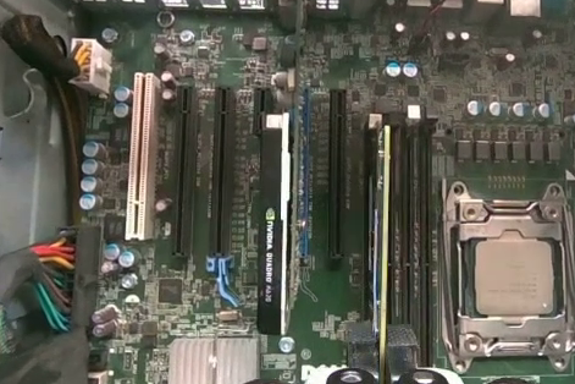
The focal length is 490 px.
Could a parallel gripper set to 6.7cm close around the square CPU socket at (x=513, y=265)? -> Yes
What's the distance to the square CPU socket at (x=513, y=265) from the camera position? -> About 0.261m
